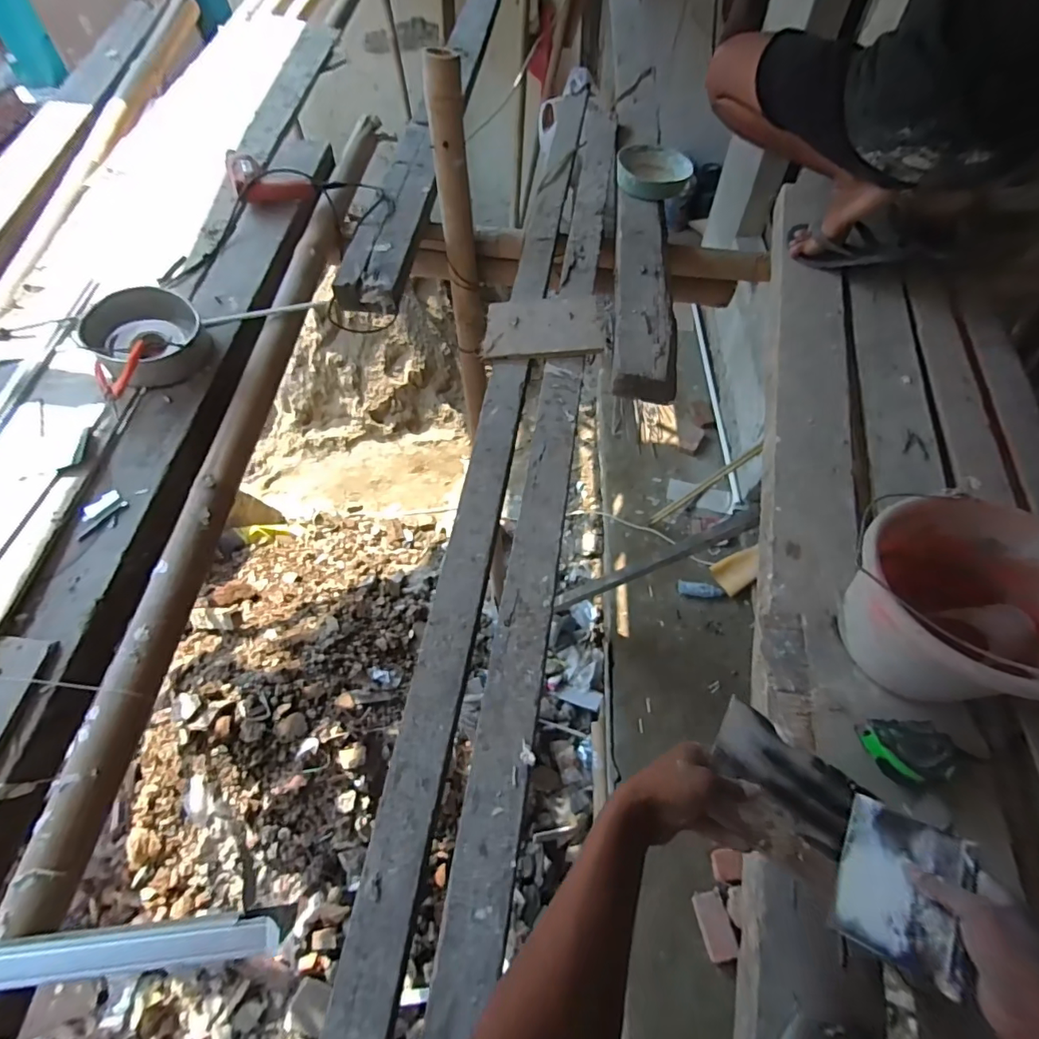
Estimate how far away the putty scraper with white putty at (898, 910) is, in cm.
43.8
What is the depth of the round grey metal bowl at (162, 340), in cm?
90.2
